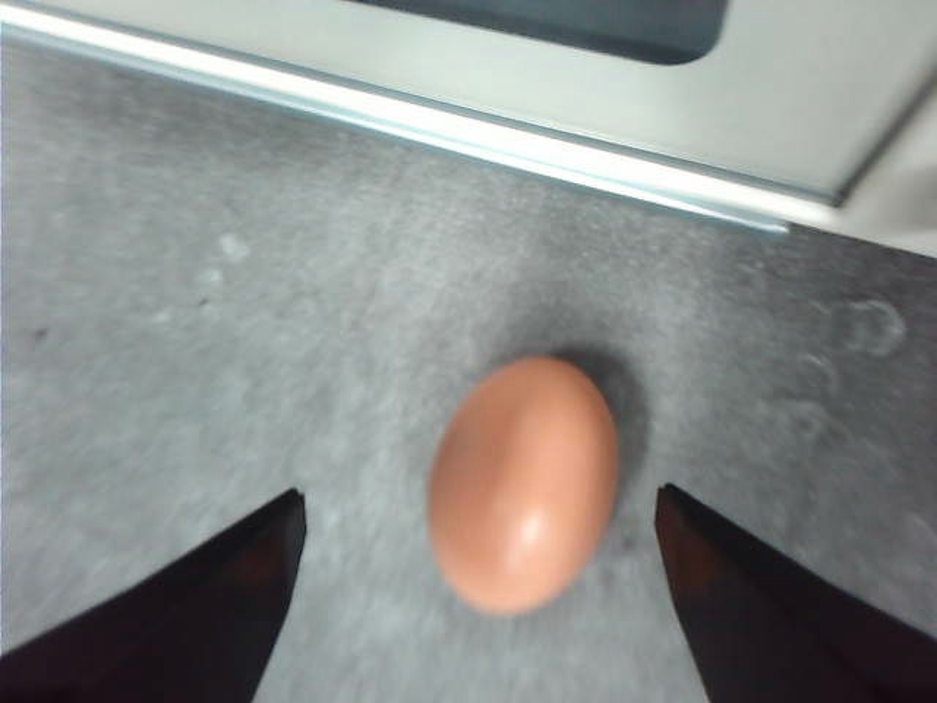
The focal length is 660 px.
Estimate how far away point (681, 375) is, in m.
0.18
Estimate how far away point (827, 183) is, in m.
0.14
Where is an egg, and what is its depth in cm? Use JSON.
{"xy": [524, 482], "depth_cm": 14.6}
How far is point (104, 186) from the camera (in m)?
0.22
